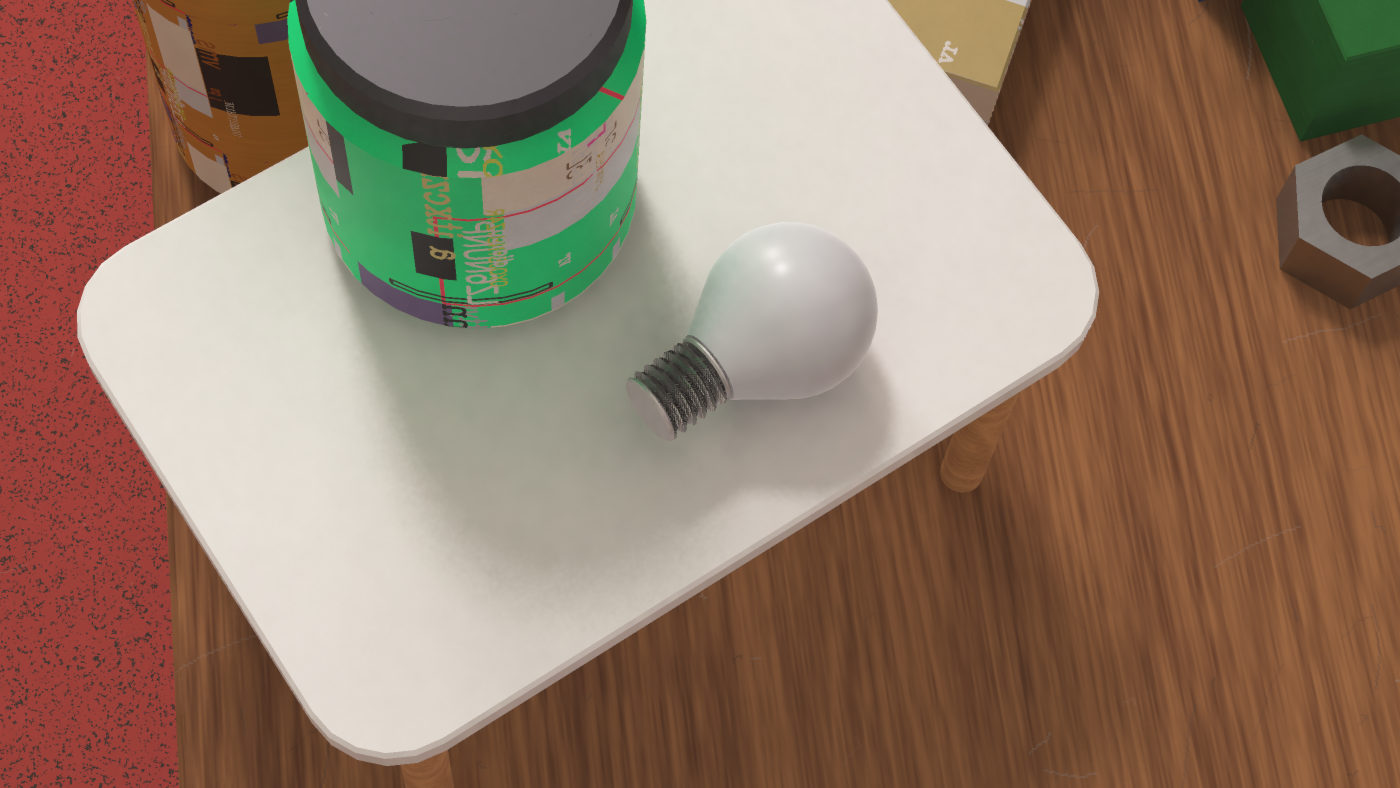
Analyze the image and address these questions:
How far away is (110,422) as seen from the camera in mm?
1399

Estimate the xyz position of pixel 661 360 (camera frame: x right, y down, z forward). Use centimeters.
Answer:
(-0.8, -0.7, 53.6)

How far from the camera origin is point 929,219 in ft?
1.904

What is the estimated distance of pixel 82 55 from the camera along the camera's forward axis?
1488mm

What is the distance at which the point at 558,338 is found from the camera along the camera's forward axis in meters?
0.564

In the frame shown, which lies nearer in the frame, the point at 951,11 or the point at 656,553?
the point at 656,553

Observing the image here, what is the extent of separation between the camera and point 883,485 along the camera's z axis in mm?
667

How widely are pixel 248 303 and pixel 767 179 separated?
123 mm

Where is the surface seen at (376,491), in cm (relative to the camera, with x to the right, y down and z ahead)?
(-7.1, 2.1, 54.8)

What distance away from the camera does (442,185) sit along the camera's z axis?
0.494 m

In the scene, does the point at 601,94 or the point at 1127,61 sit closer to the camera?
the point at 601,94

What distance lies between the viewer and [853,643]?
65.0 centimetres

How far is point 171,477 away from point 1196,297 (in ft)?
0.974

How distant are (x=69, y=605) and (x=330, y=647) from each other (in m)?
0.867

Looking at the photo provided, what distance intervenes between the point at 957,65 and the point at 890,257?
0.127 meters

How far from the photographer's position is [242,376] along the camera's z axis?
1.826 ft

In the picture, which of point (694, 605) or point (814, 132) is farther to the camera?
point (694, 605)

